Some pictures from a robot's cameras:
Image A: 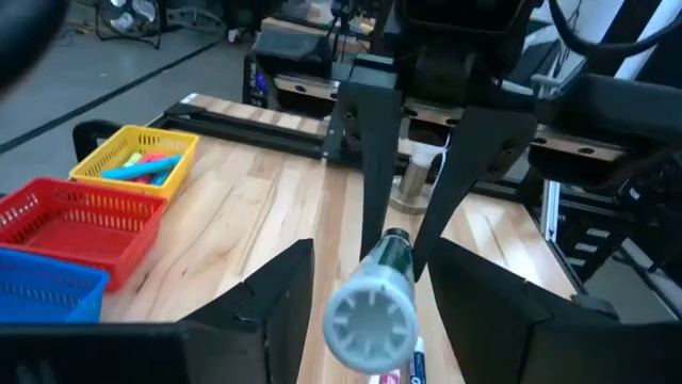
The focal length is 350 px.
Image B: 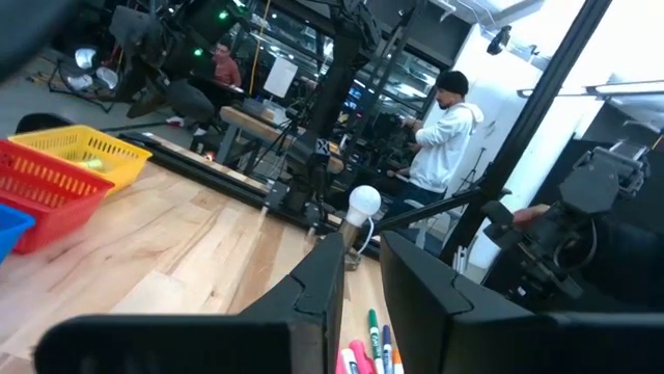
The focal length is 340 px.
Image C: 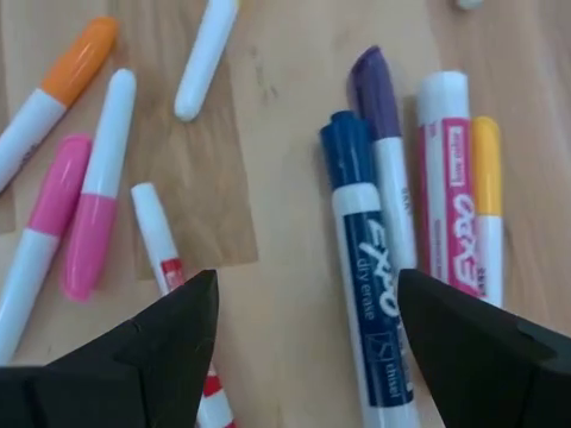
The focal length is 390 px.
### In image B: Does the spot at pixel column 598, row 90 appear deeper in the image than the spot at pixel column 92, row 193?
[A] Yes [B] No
[A]

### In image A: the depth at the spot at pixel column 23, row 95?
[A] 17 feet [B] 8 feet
[B]

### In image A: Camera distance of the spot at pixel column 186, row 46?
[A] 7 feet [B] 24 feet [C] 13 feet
[C]

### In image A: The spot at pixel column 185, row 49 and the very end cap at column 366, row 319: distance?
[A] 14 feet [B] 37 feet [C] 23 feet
[A]

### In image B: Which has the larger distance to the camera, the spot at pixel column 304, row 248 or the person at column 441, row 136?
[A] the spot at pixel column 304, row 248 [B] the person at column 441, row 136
[B]

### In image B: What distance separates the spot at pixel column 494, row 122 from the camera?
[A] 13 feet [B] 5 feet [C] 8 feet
[A]

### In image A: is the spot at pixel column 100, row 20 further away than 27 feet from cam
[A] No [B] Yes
[A]

